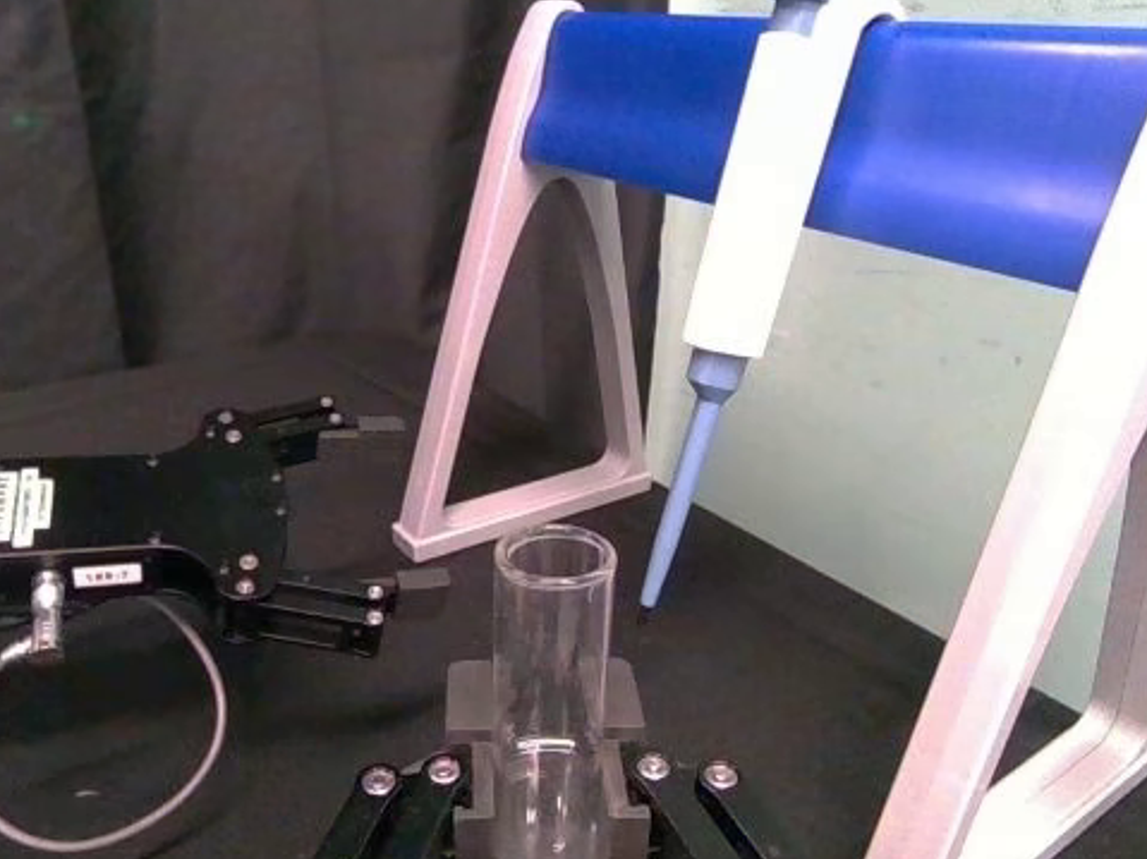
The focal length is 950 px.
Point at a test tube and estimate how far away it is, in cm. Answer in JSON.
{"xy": [551, 568], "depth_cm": 14.6}
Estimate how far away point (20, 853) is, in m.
0.327
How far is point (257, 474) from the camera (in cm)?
33.4
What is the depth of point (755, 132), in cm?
29.4
